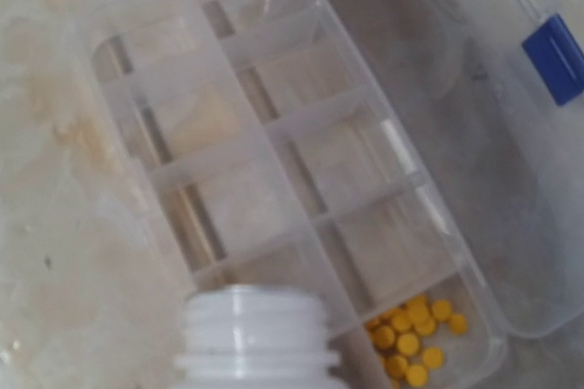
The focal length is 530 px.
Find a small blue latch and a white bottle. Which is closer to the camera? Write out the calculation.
Small blue latch: pixel (553, 49), depth ≈ 14.8 cm
White bottle: pixel (256, 360), depth ≈ 7.9 cm
Comparison: 7.9 < 14.8
Closer to the camera: white bottle
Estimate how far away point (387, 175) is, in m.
0.144
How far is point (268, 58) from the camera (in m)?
0.151
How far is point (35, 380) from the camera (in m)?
0.121
